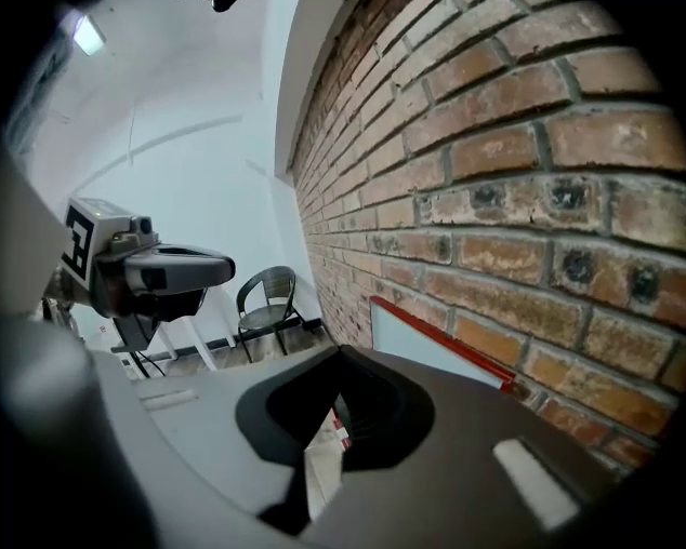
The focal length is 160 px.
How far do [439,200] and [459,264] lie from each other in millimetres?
97

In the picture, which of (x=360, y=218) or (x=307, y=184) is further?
(x=307, y=184)

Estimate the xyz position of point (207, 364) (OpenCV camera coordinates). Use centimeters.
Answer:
(-93.1, 63.6, 86.2)

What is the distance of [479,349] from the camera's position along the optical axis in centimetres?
19.4

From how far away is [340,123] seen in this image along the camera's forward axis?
0.363m

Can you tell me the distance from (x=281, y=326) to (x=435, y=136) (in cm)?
176.0

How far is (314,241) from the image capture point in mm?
1023

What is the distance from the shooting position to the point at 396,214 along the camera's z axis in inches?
11.78

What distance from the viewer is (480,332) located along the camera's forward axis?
19.1 centimetres

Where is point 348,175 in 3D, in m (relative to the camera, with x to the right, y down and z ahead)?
(0.017, -0.278, 0.414)

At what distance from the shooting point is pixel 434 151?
181mm

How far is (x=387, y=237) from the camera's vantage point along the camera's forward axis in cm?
34.3

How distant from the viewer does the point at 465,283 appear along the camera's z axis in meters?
0.202

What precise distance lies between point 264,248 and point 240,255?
220mm

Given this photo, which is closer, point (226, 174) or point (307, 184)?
point (307, 184)

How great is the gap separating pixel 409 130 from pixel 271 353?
1.590 metres

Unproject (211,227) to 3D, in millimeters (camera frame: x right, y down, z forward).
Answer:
(-1114, -386, 1130)

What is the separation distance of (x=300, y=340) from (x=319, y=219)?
1110 millimetres

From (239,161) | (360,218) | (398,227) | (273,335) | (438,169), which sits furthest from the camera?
(273,335)

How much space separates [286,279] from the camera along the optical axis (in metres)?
1.300

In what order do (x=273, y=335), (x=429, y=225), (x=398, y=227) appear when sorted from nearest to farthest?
(x=429, y=225), (x=398, y=227), (x=273, y=335)

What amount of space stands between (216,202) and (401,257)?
152.9cm

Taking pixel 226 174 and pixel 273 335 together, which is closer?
pixel 226 174
